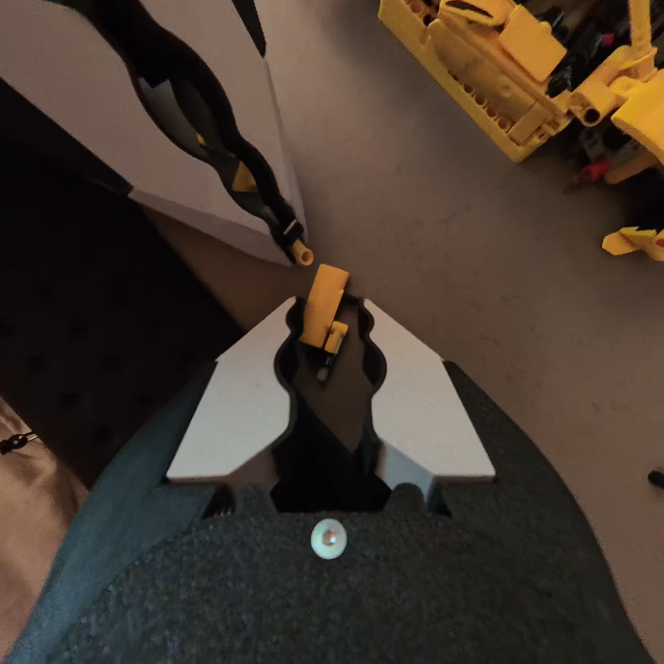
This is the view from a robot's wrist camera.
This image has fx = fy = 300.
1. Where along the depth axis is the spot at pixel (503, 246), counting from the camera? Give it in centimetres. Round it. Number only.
15
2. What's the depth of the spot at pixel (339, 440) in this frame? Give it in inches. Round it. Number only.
6
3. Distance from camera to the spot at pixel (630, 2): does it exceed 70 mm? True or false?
True
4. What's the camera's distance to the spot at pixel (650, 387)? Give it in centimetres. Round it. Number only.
16
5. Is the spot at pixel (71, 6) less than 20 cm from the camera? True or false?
True
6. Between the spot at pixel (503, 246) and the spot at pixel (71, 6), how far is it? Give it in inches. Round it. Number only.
7
